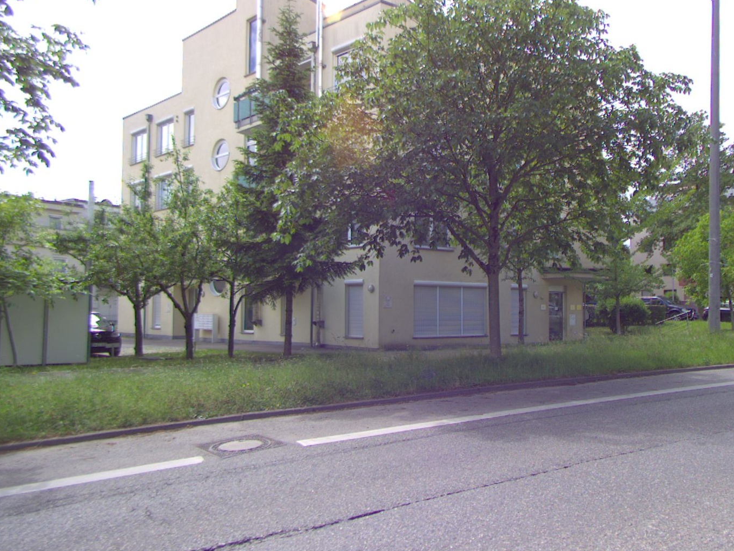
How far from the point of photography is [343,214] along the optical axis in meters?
10.6

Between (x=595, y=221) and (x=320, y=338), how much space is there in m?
12.4

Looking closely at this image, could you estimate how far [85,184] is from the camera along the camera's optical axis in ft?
54.6

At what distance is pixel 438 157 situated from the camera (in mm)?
9019

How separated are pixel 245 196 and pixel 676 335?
1239cm

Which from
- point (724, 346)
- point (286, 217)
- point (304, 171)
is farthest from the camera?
point (724, 346)

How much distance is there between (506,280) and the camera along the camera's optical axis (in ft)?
72.5

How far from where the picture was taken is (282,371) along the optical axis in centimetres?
983

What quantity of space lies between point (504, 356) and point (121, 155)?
2898cm

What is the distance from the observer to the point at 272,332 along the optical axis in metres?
22.8

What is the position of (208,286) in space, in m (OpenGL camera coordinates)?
(-7.49, -0.48, -26.09)

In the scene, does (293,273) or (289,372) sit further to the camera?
(293,273)

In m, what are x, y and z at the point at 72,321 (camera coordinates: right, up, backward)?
(-7.82, -1.19, -14.87)

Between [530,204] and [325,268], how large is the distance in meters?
5.86

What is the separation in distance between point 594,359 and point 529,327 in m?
12.0

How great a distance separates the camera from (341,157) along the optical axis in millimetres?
10711

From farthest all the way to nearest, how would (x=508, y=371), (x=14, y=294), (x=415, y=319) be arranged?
(x=415, y=319) → (x=14, y=294) → (x=508, y=371)

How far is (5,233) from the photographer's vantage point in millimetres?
14288

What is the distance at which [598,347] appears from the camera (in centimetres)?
1287

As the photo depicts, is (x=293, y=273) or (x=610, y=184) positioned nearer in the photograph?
(x=610, y=184)

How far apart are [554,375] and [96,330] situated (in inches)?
569

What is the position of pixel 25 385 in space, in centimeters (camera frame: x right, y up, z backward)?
(-519, -161, -857)
